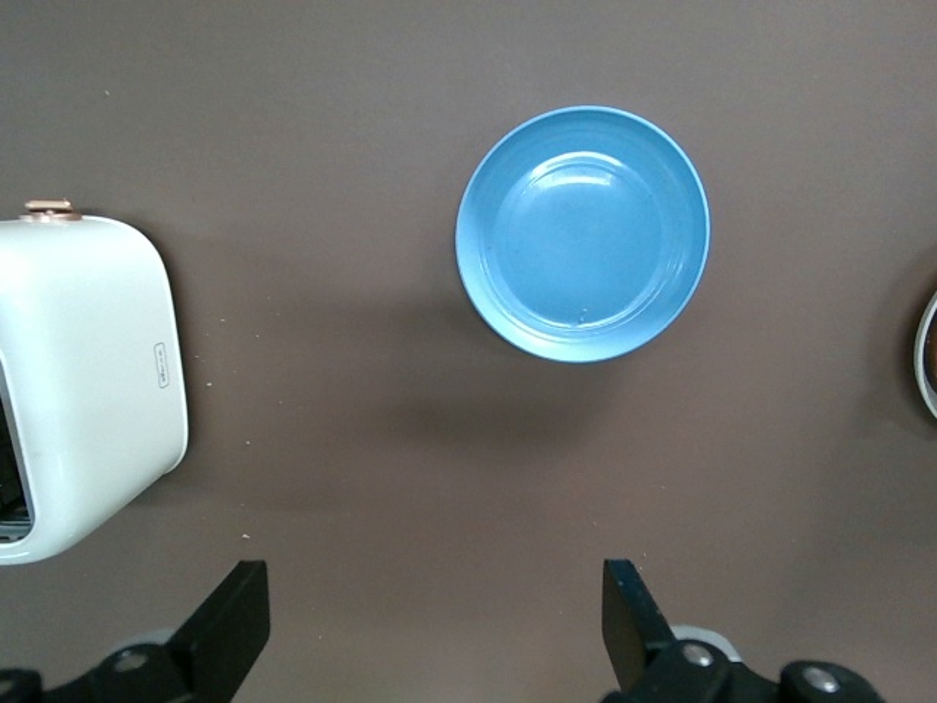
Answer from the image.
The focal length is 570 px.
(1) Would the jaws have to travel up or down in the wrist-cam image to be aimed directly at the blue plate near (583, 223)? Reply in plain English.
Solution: Should be up.
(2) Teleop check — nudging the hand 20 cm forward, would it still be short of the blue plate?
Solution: Yes.
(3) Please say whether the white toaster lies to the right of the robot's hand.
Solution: No.
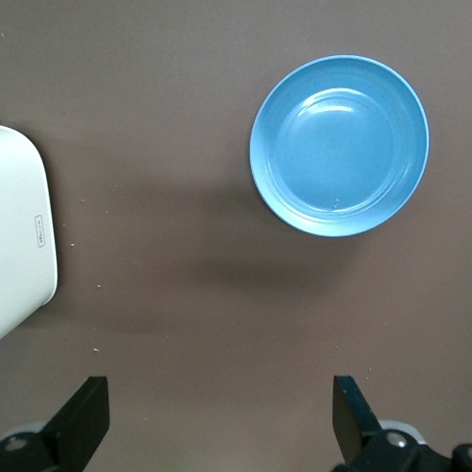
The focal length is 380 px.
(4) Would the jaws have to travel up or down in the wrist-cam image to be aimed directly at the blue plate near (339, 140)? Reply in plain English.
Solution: Should be up.
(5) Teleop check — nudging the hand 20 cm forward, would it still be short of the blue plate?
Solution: Yes.
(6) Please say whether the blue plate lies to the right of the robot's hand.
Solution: Yes.
